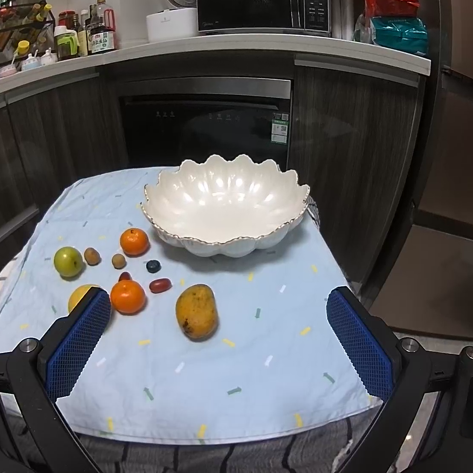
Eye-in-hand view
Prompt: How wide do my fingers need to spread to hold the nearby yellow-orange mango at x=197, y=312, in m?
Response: The span of the nearby yellow-orange mango at x=197, y=312 from edge to edge is 0.047 metres.

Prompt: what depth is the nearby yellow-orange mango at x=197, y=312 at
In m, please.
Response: The nearby yellow-orange mango at x=197, y=312 has a depth from the camera of 0.278 metres.

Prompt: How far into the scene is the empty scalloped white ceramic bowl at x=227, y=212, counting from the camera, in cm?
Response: Along the camera's viewing axis, the empty scalloped white ceramic bowl at x=227, y=212 is 49.5 centimetres out.

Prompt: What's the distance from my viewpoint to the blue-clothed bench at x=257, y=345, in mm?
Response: From the lens, the blue-clothed bench at x=257, y=345 is about 270 millimetres away.

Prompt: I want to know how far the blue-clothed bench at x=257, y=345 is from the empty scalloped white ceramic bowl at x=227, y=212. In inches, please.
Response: Measured point to point, the blue-clothed bench at x=257, y=345 and the empty scalloped white ceramic bowl at x=227, y=212 are 10.7 inches apart.

